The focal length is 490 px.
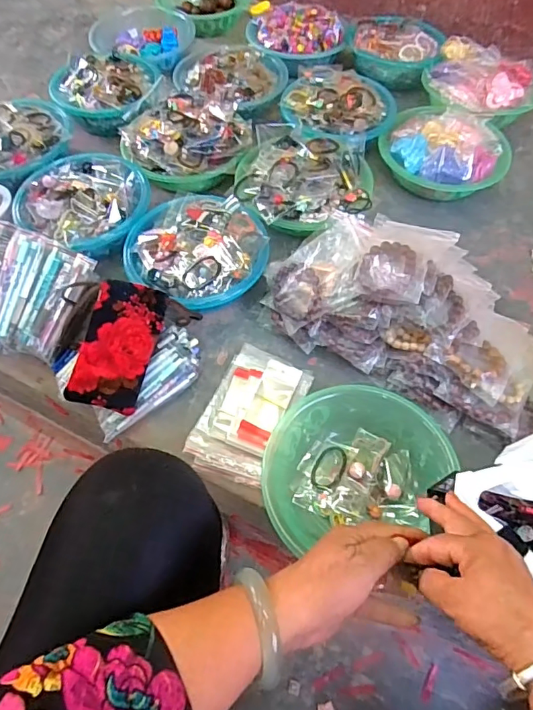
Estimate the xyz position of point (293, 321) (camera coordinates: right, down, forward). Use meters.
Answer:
(0.041, -0.052, 0.742)

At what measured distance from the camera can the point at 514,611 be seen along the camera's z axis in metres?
0.306

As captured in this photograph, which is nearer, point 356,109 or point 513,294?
point 513,294

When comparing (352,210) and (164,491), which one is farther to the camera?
(352,210)

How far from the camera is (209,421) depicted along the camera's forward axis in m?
0.703

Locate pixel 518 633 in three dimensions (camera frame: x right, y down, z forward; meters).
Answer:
(0.154, 0.169, 0.301)

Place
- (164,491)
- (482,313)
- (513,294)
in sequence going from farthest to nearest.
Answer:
(513,294)
(482,313)
(164,491)

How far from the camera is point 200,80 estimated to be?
1.002 metres

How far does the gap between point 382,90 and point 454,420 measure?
68.7cm

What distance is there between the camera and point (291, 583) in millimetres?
348

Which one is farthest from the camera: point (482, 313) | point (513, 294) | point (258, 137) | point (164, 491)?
point (258, 137)

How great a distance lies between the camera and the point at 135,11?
1.187 meters

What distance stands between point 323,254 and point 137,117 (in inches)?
19.55

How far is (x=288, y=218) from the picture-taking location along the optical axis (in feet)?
2.701

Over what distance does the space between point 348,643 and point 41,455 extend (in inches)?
23.33

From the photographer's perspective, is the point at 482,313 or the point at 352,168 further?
the point at 352,168

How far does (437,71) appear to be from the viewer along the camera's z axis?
1.034 meters

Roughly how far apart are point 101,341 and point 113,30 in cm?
91.2

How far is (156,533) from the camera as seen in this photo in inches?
15.03

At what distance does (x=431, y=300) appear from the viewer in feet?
2.197

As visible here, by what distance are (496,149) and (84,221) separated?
0.746m

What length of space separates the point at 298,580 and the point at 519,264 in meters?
0.728

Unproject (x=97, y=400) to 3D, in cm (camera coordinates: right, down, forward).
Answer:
(-22.2, 6.0, 64.8)
